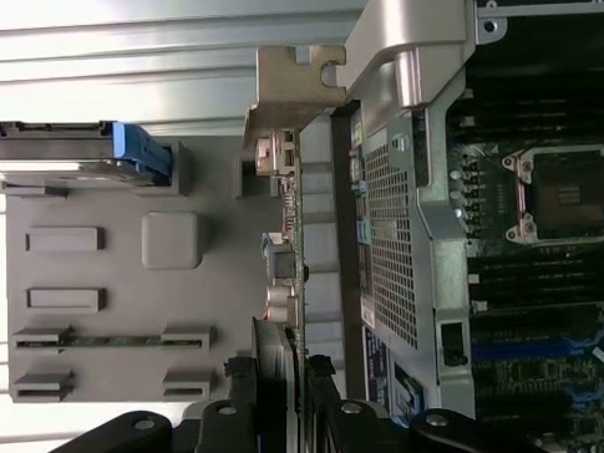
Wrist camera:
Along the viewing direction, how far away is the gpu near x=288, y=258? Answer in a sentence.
The gpu near x=288, y=258 sits about 15.3 centimeters away.
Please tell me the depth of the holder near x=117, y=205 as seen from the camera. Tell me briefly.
Approximately 36.8 centimeters.
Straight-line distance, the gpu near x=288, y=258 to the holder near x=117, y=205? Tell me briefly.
About 25.7 centimeters apart.
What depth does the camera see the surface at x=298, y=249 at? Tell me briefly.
Depth: 15.1 centimeters.
